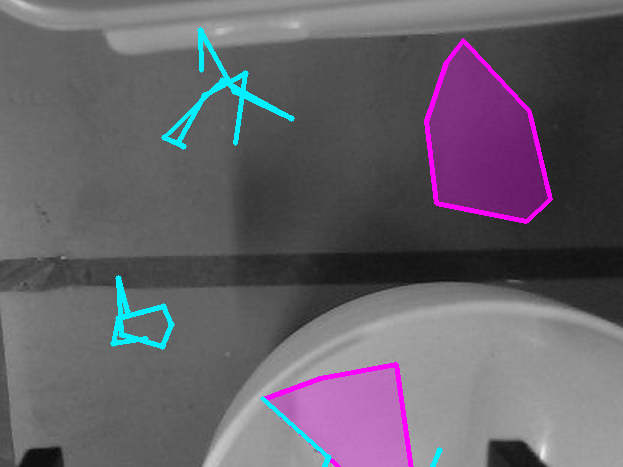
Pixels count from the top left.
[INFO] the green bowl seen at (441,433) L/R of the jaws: right
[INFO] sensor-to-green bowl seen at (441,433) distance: 217 millimetres
